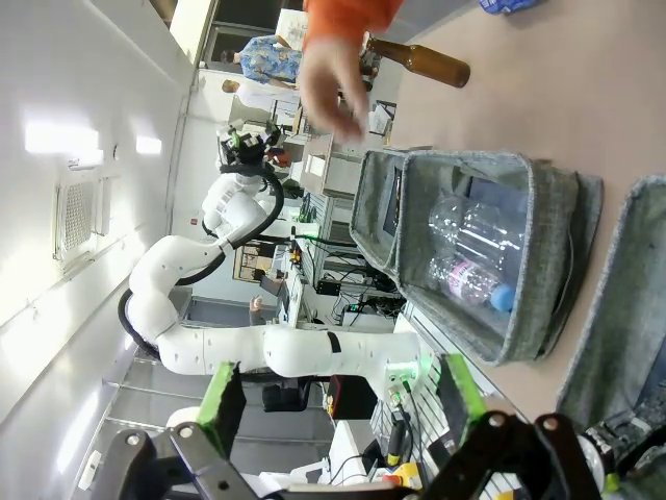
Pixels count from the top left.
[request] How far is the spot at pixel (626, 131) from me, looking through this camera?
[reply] 28.2 centimeters.
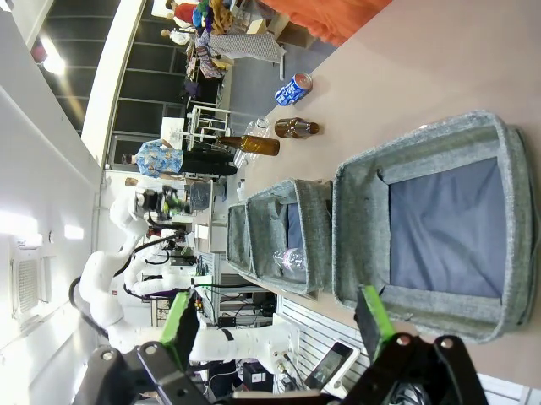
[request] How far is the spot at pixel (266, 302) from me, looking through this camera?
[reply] 270.0 centimeters.
